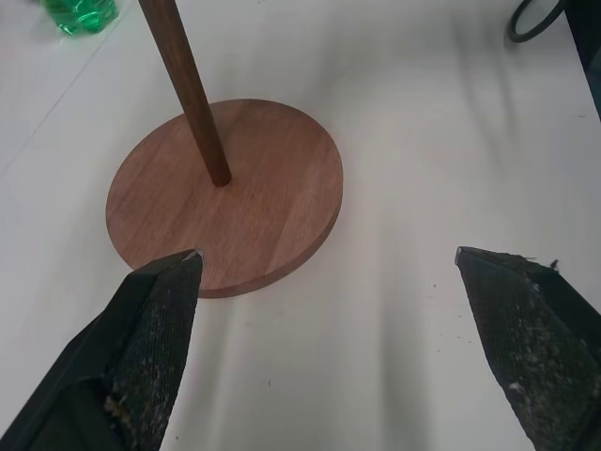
### How far away from the viewer does point [108, 156] sit in cm? Tell me briefly.
Roughly 25.8 centimeters from the viewpoint.

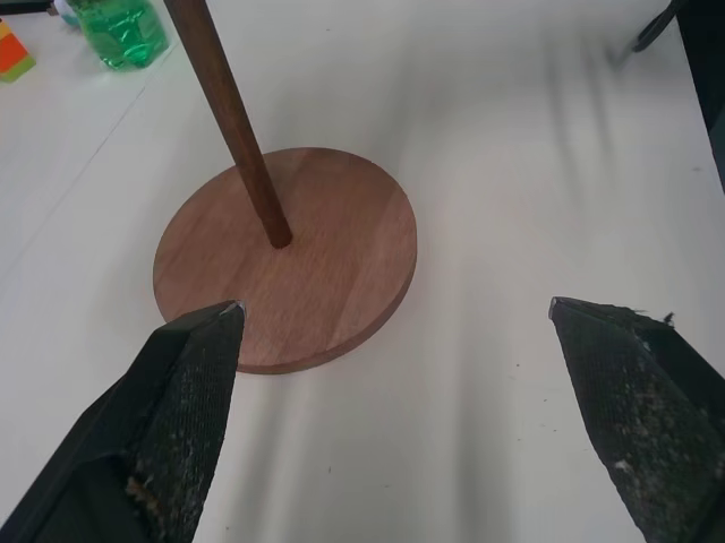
### How far away from the viewer does point [274, 106] sit in cm? Tell me briefly.
Roughly 31.8 centimeters from the viewpoint.

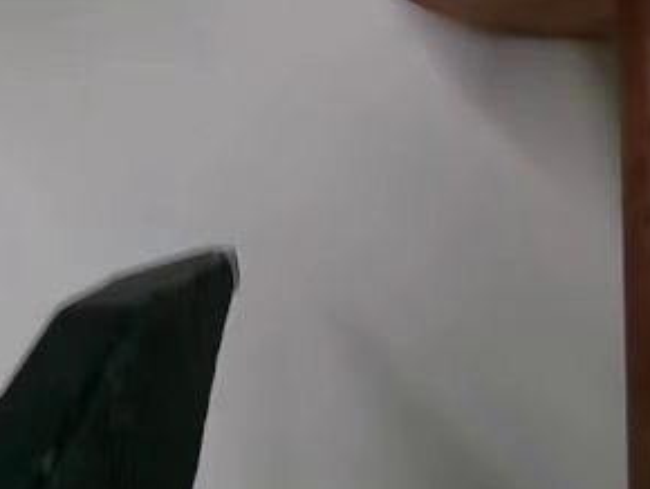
### How far away from the viewer does point [413, 324] sit in cm? Tell me briefly.
Roughly 16.8 centimeters from the viewpoint.

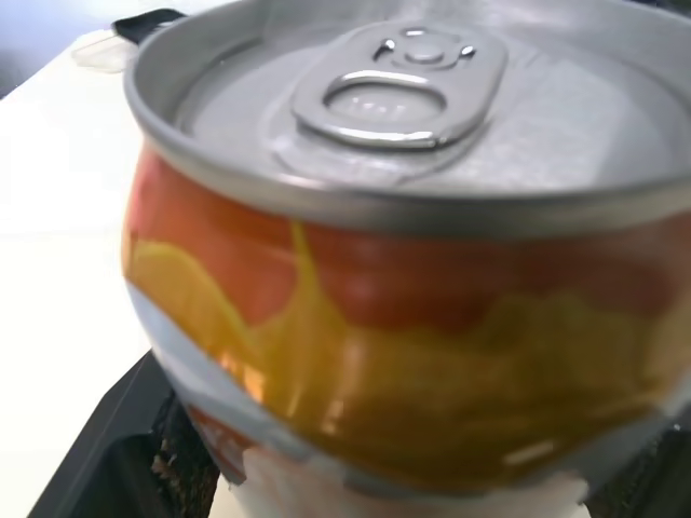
### How far away from the viewer does point [43, 502] sit in cm? Tell me briefly.
Roughly 5.5 centimeters from the viewpoint.

